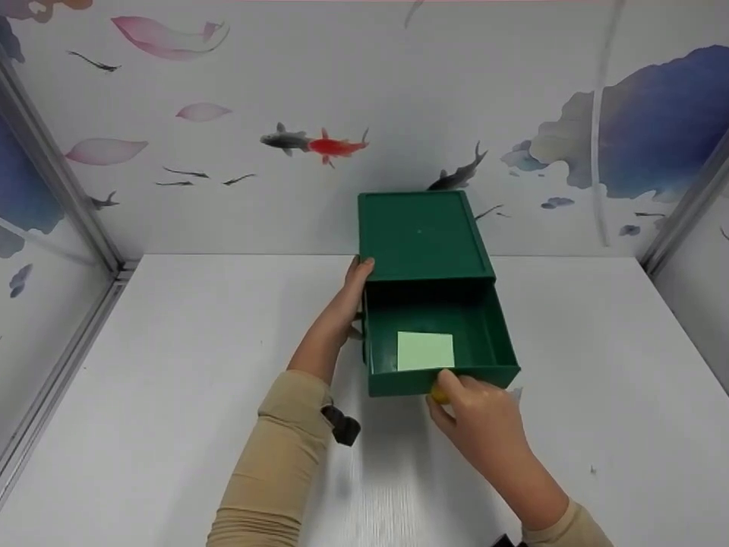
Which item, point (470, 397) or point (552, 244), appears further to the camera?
point (552, 244)

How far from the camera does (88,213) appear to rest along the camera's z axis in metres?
0.805

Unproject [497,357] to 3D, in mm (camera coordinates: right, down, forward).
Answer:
(183, 116, 548)

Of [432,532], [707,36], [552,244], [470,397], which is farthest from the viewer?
[552,244]

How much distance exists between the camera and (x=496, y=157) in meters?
0.744

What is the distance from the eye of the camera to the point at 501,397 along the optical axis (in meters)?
0.430

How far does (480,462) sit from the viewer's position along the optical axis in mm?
409

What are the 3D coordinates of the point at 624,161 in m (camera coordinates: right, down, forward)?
(0.490, -0.211, 0.741)

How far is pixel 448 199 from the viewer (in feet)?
2.191

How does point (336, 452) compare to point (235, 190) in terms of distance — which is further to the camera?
point (235, 190)

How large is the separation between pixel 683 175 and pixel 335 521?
0.858m

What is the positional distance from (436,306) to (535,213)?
0.381 m

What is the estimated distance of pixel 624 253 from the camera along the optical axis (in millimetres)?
888

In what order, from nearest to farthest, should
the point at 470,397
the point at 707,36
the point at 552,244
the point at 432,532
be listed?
the point at 470,397 → the point at 432,532 → the point at 707,36 → the point at 552,244

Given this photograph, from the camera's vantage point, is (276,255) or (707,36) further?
(276,255)

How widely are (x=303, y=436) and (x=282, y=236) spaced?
1.603 ft

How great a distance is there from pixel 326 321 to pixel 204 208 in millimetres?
454

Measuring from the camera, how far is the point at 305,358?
1.610 ft

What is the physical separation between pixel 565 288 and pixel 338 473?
22.39 inches

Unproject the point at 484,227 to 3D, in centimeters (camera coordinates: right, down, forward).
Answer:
(25.6, -9.8, 84.7)

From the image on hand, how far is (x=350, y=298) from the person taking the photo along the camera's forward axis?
1.737 ft

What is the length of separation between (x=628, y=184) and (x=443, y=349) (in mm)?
547

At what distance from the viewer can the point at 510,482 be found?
0.397m
